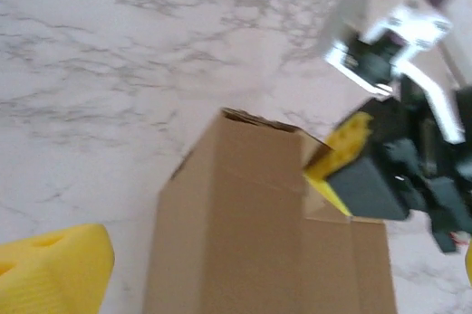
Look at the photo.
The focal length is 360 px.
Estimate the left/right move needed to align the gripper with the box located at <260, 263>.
left: 1.4 centimeters

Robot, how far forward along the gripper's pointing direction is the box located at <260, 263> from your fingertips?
4.9 centimeters

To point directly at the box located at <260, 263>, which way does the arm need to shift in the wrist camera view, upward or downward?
down

